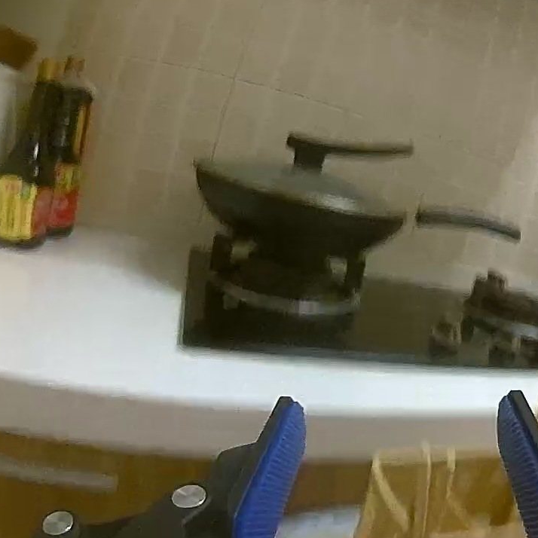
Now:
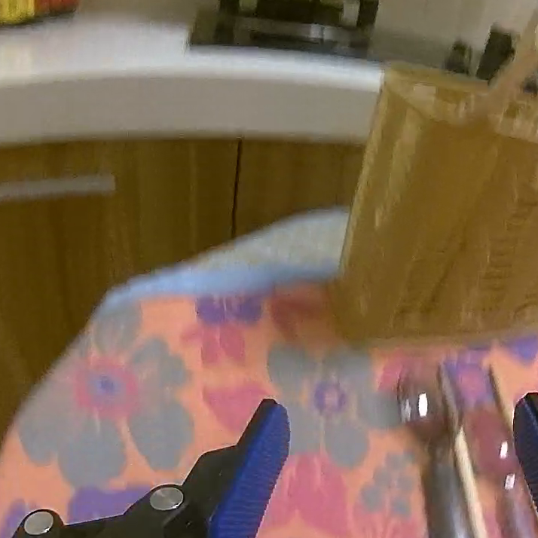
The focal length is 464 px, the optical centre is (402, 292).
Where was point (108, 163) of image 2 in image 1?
[108, 460]
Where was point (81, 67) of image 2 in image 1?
[77, 371]
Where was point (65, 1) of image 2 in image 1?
[62, 221]
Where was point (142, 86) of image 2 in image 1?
[138, 408]
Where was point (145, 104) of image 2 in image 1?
[142, 424]
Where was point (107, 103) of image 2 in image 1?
[105, 418]
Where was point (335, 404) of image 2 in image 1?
out of view
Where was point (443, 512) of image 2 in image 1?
out of view
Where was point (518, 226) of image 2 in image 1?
out of view
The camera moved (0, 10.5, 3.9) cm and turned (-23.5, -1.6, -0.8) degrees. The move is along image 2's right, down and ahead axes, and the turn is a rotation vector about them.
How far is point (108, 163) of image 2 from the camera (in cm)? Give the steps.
Same point in image 1: (108, 460)
Lens distortion: too large to triangulate
Estimated depth ≈ 30.4 cm
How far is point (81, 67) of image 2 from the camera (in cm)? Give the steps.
Same point in image 1: (77, 371)
Lens distortion: too large to triangulate
Estimated depth ≈ 25.5 cm
